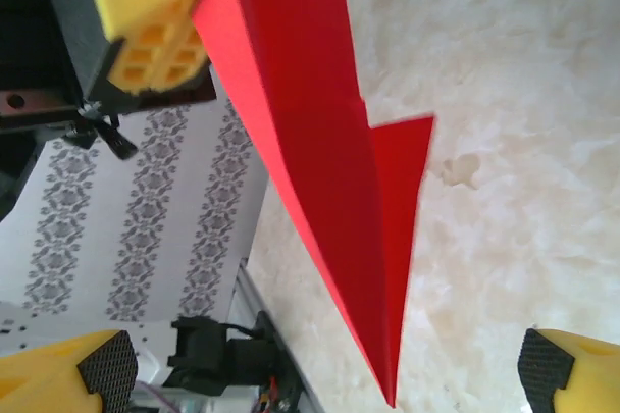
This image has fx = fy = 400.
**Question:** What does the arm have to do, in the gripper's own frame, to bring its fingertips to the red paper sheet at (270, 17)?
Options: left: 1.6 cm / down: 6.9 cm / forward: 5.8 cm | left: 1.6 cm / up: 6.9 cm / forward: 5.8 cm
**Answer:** left: 1.6 cm / up: 6.9 cm / forward: 5.8 cm

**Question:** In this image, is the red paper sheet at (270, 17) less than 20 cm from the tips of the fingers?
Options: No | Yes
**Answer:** Yes

